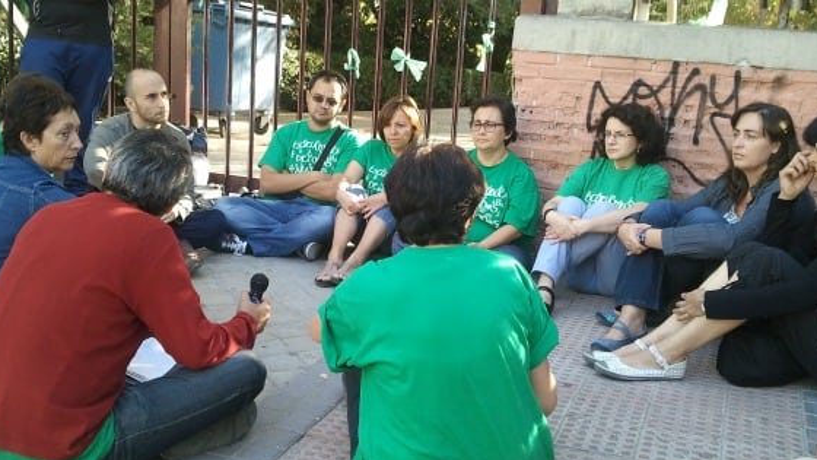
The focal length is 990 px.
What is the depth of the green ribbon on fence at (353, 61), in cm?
660.9
